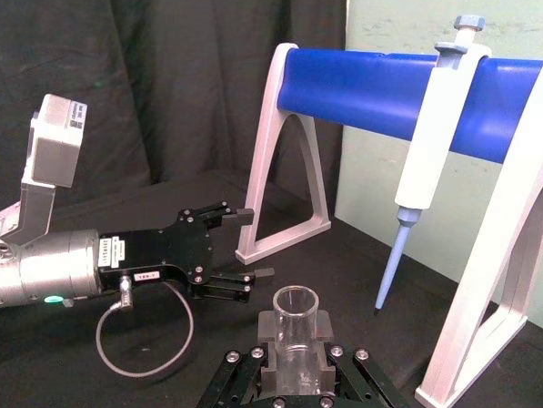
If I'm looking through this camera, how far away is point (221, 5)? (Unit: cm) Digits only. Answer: 68.5
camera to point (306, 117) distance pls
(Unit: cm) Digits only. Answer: 46.9
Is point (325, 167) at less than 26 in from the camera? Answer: No.
